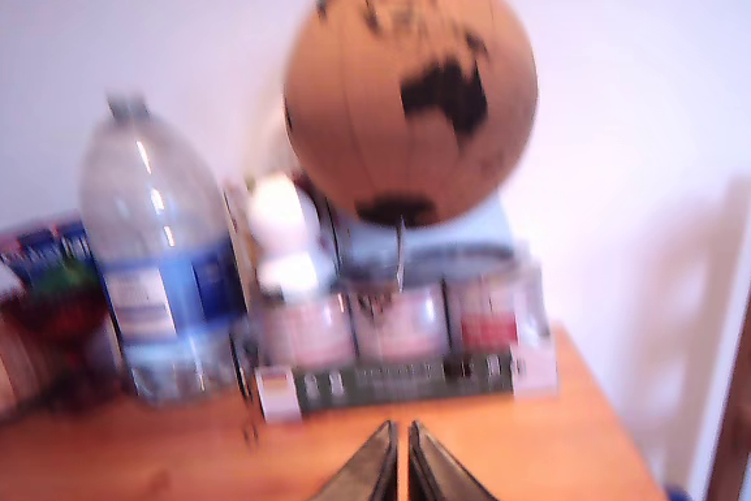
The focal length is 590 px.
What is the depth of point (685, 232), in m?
0.75
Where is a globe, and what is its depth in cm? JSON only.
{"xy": [411, 96], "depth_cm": 48.6}
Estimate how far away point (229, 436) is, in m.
0.60
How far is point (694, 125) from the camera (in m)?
0.70
